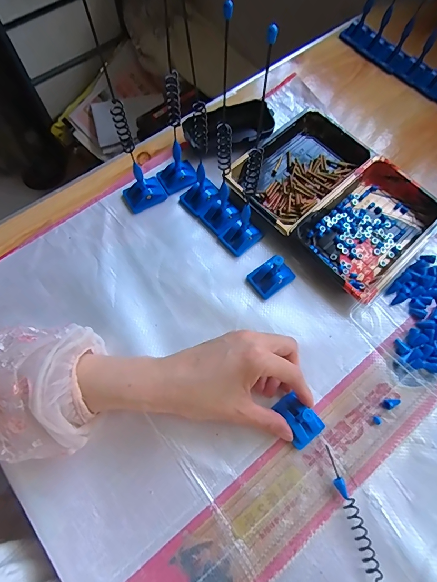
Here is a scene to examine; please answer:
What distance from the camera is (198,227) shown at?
0.409 meters

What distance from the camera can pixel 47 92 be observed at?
1.030m

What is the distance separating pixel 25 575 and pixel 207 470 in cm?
17.8

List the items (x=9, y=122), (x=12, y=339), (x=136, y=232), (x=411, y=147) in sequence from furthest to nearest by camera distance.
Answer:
(x=9, y=122), (x=411, y=147), (x=136, y=232), (x=12, y=339)

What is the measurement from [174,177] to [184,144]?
0.055 m

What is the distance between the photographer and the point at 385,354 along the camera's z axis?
1.189 ft

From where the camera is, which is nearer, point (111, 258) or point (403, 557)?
point (403, 557)

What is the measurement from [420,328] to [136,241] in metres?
0.321

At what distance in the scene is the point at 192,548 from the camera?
0.972 feet

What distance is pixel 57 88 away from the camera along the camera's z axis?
1.044 meters

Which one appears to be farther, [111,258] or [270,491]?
[111,258]

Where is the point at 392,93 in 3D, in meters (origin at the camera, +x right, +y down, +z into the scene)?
(0.248, -0.282, 0.504)

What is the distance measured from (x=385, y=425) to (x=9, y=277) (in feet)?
1.347

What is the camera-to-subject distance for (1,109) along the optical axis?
117.0cm

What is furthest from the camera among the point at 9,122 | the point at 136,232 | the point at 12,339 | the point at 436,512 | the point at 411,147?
the point at 9,122

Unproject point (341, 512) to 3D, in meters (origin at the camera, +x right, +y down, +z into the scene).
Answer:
(0.107, 0.193, 0.307)

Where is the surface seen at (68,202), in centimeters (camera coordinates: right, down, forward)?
(-17.8, -10.4, 41.9)

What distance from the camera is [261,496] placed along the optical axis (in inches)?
12.24

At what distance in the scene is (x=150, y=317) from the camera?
36.5 centimetres

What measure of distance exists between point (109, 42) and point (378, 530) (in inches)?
49.48

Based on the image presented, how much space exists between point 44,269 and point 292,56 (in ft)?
1.498

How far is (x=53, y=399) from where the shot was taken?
0.264 metres

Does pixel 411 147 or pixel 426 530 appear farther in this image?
pixel 411 147
